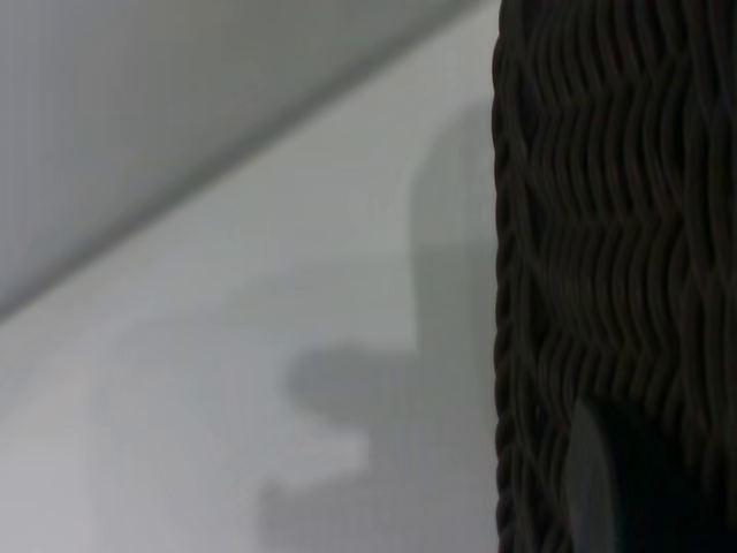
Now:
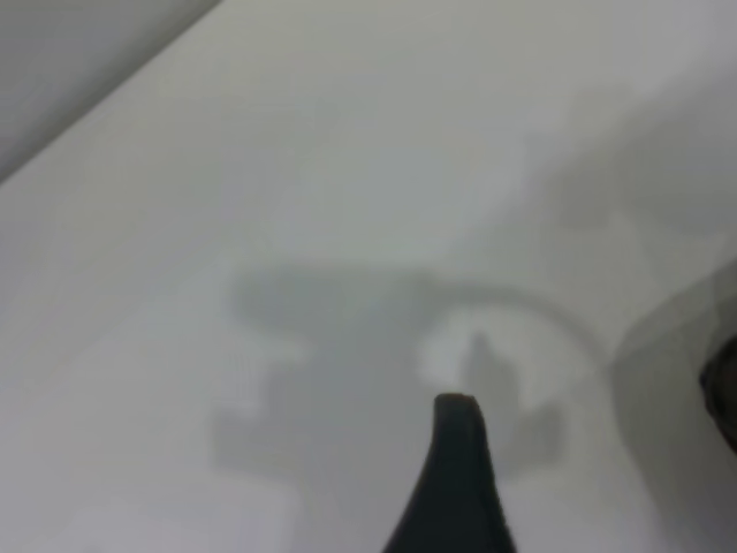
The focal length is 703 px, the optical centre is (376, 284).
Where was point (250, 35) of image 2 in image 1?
[275, 173]
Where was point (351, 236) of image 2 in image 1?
[349, 391]
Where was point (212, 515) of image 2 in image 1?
out of view
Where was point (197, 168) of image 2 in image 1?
[200, 300]
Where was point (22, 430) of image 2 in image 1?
out of view
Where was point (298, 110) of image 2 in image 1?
[312, 252]
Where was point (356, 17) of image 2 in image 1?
[383, 167]
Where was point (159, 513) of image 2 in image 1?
out of view
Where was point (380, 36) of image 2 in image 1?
[405, 188]
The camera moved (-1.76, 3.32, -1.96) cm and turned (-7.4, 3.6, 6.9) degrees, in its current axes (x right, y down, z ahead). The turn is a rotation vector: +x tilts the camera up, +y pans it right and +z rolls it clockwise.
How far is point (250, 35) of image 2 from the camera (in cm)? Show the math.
Match in image 1: (275, 173)
Lens distortion: small
Without the rotation = (275, 173) rotated by (7.4, -3.6, -6.9) degrees = (207, 92)
Disparity in y = 92 - 35 = 57 px
Pixels from centre = 92 - 284 = -192 px
Depth = (focal length * move down - pixels from centre * move ahead) / disparity = (703 * 3.32 - (-192) * (-1.96)) / 57 = (2333.96 - 376.32) / 57 = 1957.64 / 57 = 34.3 cm
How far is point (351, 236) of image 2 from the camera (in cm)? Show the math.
Match in image 1: (349, 391)
Lens distortion: small
Without the rotation = (349, 391) rotated by (7.4, -3.6, -6.9) degrees = (313, 305)
Disparity in y = 305 - 236 = 69 px
Pixels from centre = 305 - 284 = 21 px
Depth = (focal length * move down - pixels from centre * move ahead) / disparity = (703 * 3.32 - 21 * (-1.96)) / 69 = (2333.96 - (-41.16)) / 69 = 2375.12 / 69 = 34.4 cm
